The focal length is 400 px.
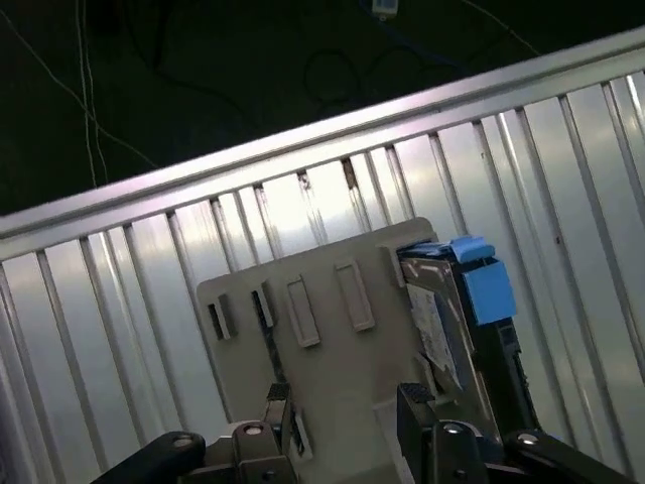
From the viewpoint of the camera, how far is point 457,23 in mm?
1171

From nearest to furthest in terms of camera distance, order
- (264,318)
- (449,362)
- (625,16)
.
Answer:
(449,362), (264,318), (625,16)

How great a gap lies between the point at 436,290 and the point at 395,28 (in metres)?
1.168

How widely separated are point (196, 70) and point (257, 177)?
39.10 inches

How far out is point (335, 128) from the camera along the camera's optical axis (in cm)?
34.9

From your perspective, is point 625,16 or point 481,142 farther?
point 625,16

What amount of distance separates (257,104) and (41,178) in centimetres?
67.8

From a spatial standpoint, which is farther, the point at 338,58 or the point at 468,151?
the point at 338,58

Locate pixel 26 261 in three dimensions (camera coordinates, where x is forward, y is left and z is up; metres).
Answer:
(0.348, 0.258, -0.013)

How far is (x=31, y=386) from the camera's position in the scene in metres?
0.347

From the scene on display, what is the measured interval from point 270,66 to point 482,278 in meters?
1.146

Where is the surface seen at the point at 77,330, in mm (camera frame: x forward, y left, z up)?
(348, 213, -73)

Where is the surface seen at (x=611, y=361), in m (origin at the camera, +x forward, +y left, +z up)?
(0.346, -0.255, -0.101)

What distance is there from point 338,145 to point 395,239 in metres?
0.096

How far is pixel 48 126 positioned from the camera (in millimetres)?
1179

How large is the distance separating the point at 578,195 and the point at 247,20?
1122 mm

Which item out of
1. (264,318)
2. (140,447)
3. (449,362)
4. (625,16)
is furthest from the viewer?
(625,16)

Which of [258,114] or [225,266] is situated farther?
[258,114]

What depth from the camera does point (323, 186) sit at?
350 mm

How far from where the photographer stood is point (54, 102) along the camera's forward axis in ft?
3.869

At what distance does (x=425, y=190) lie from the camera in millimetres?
350

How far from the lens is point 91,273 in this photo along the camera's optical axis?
351mm

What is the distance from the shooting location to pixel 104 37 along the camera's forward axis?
1.178 metres
